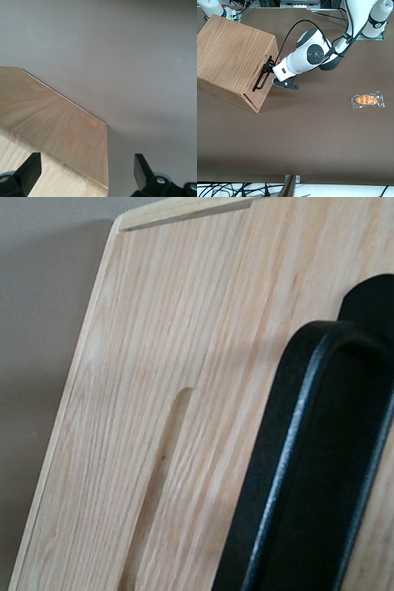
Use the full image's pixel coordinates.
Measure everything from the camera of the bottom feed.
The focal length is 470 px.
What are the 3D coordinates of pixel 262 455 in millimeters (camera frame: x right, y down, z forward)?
(18, 17, 132)

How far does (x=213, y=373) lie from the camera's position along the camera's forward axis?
0.207 m

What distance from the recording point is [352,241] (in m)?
0.162

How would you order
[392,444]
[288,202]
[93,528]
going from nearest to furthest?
[392,444] → [288,202] → [93,528]

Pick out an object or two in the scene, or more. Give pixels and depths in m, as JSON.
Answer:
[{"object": "handle", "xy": [300, 493], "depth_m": 0.136}, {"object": "panel", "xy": [191, 309], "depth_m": 0.236}]

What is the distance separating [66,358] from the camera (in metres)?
0.346

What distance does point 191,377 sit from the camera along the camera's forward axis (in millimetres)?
221

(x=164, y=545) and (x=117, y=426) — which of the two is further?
(x=117, y=426)

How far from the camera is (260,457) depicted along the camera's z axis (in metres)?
0.133

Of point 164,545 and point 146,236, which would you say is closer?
point 164,545

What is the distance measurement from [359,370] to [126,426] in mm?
154

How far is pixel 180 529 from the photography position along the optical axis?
0.200m

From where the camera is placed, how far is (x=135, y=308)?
287 mm

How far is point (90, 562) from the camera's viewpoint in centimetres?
26.4

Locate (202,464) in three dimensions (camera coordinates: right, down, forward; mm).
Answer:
(2, 30, 199)

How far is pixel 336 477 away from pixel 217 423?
0.066 m

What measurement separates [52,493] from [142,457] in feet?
0.386

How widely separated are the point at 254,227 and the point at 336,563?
5.43 inches
